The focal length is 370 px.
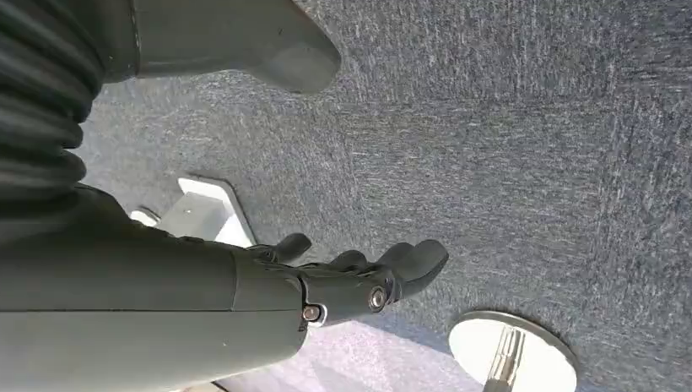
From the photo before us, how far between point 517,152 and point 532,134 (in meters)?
0.04

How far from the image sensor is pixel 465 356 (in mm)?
1034

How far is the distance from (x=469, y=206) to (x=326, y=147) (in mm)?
360

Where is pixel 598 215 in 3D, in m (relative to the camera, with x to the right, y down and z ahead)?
(0.453, 0.036, 0.649)

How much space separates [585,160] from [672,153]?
10.9 cm

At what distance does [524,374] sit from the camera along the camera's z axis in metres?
0.96

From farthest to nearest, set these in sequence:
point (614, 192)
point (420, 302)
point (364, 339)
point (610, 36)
point (364, 339) > point (420, 302) > point (614, 192) > point (610, 36)

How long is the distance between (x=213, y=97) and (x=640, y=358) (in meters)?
1.20

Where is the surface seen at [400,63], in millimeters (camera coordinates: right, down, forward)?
(99, -241, 669)

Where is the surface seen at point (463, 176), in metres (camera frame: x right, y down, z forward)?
(0.239, -0.040, 0.741)

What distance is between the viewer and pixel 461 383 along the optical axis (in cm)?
125.5

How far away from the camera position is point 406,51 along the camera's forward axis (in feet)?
2.13

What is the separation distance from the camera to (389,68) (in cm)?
68.6

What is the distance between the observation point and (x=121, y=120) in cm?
134.5

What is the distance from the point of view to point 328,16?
685 millimetres

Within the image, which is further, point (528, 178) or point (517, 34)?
point (528, 178)

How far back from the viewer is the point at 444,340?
3.719ft

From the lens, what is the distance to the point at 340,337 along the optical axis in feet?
4.92

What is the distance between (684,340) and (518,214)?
40.8cm

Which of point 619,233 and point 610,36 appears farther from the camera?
point 619,233

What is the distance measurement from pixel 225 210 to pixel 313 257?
13.65 inches

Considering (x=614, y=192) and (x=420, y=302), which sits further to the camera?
(x=420, y=302)

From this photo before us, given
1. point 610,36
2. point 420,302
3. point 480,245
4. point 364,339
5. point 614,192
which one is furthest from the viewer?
point 364,339
